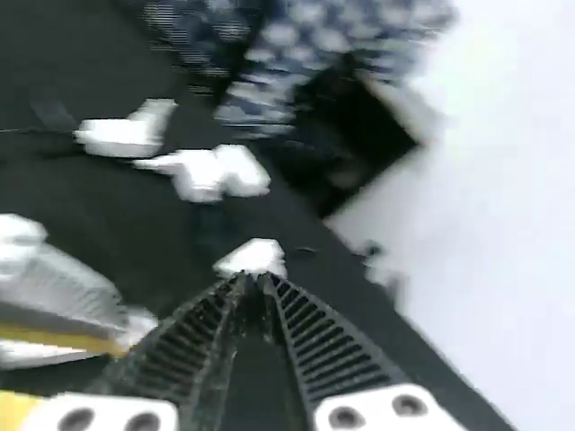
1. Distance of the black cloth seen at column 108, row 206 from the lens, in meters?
0.319
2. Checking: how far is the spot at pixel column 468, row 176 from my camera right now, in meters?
1.224
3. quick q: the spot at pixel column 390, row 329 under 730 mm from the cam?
yep
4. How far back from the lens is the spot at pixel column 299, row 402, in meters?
0.080
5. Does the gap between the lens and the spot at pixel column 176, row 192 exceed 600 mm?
nope
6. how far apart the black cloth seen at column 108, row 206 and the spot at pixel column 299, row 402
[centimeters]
27.9
